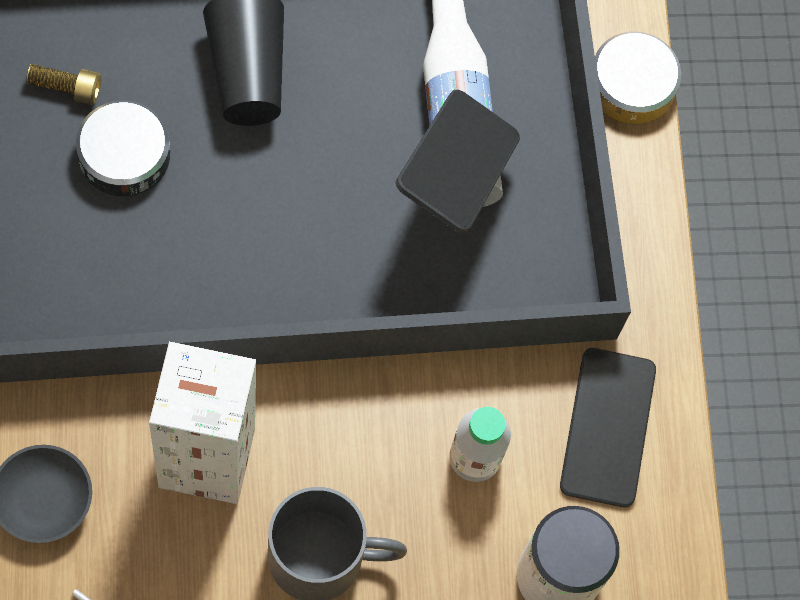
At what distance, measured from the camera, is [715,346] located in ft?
9.362

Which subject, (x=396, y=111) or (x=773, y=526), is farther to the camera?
(x=773, y=526)

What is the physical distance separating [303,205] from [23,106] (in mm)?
279

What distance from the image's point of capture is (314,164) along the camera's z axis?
195.7 centimetres

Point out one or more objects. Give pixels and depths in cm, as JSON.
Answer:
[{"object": "bolt", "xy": [67, 82], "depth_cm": 194.5}, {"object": "can", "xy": [636, 77], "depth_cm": 197.6}]

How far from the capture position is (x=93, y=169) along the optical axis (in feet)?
6.240

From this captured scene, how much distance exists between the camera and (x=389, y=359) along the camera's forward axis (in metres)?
1.899

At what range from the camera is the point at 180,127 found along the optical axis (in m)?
1.960

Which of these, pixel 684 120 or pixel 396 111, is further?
pixel 684 120

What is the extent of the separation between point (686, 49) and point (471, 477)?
1311 millimetres

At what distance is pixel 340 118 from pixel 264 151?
0.261ft

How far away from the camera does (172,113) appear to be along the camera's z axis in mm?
1965

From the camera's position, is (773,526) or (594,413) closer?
(594,413)

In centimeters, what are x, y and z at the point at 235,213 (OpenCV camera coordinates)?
(-15.2, -8.0, 193.5)

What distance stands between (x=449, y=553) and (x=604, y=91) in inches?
18.24

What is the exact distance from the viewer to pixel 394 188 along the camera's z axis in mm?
1954

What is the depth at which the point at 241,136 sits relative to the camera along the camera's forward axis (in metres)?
1.962

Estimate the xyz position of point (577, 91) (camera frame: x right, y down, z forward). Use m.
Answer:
(0.167, -0.196, 1.971)
